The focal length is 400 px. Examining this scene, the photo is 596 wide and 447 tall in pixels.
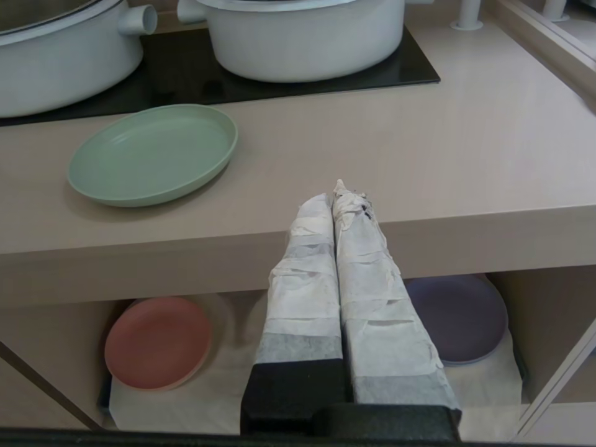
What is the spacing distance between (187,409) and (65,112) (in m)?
0.52

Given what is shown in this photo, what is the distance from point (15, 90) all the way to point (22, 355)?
0.37 m

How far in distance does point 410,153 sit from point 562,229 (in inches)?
6.30

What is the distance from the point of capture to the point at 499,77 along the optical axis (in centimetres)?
51.8

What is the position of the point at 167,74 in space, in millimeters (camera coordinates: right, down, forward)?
(-204, -234, 623)

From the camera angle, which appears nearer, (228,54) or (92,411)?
(228,54)

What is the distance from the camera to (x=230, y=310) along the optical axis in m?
0.80

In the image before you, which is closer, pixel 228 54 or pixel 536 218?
pixel 536 218

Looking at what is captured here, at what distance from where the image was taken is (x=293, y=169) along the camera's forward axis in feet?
1.39

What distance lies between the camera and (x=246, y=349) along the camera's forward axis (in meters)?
0.73

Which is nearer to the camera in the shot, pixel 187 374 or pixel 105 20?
pixel 105 20

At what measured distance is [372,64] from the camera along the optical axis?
22.40 inches

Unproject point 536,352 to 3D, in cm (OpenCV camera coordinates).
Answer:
(38.3, 20.8, 62.8)

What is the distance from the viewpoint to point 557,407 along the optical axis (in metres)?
0.67

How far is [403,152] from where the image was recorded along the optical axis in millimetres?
424

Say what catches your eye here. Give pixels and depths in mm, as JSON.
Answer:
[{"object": "pink plate", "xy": [158, 341], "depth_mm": 753}, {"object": "purple plate", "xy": [459, 318], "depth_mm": 703}]

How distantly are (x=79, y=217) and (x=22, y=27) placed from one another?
30.6 centimetres

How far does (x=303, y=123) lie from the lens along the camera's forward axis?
19.09 inches
